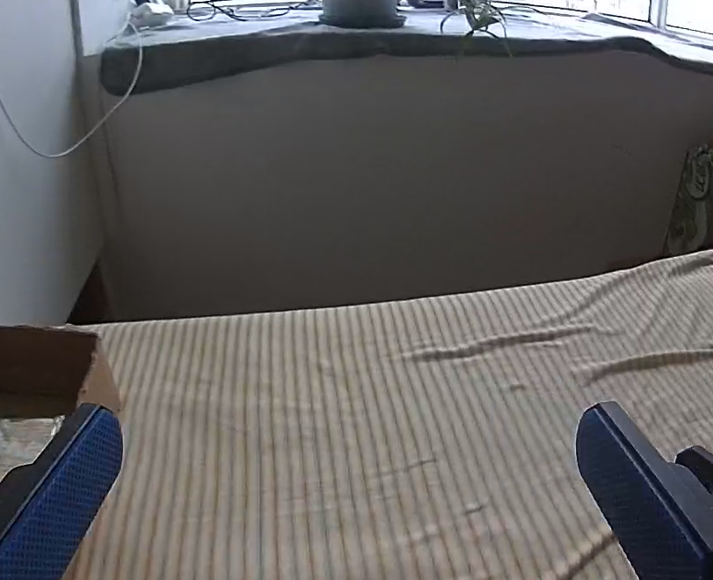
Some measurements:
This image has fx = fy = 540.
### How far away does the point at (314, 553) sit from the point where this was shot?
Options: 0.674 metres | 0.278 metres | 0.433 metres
0.278 metres

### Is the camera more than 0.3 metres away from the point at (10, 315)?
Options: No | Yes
Yes

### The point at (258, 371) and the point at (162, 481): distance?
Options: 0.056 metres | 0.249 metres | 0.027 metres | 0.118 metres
0.118 metres

